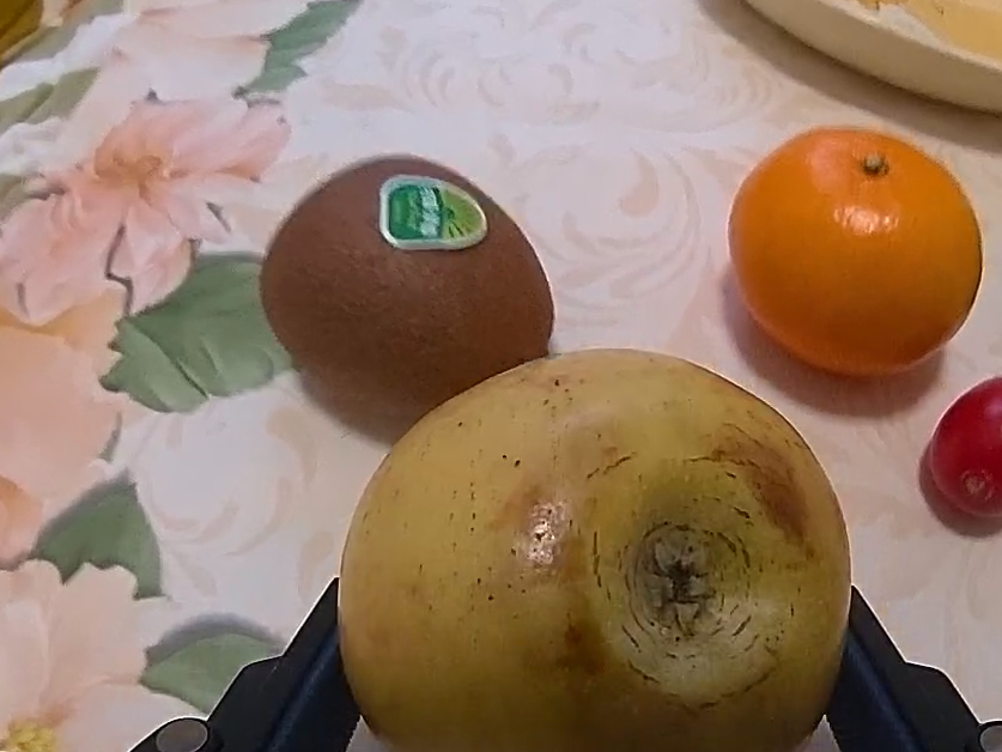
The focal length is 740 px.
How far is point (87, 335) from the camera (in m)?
0.162
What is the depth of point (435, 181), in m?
0.140
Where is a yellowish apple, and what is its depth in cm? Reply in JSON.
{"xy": [594, 592], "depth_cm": 7.0}
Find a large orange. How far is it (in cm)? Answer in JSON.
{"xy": [855, 250], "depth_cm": 13.7}
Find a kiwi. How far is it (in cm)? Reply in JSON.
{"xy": [408, 292], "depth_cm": 12.9}
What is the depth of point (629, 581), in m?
0.071
